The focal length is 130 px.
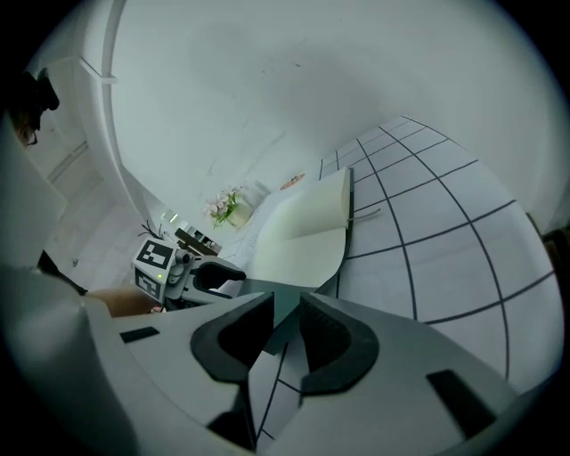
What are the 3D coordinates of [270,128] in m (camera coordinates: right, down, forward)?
(-0.051, -0.320, 0.379)

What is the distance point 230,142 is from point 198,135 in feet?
0.586

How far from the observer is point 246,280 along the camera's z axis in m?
0.262

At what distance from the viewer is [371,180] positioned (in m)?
0.184

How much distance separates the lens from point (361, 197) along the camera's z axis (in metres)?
0.181

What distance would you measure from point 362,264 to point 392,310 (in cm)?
5.3

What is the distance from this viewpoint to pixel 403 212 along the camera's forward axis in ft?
0.392

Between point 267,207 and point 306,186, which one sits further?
point 267,207

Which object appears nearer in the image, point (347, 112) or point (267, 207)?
point (347, 112)

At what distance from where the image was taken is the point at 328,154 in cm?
38.2

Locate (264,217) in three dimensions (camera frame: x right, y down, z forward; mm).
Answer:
(-68, -30, 432)

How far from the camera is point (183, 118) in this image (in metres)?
0.400

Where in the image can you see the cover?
(282,308)

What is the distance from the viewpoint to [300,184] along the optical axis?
15.26 inches

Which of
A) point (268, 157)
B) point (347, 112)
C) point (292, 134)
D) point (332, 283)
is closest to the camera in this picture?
point (332, 283)

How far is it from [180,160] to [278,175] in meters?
0.604

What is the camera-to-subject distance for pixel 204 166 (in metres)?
0.594

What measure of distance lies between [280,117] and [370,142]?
0.269 meters
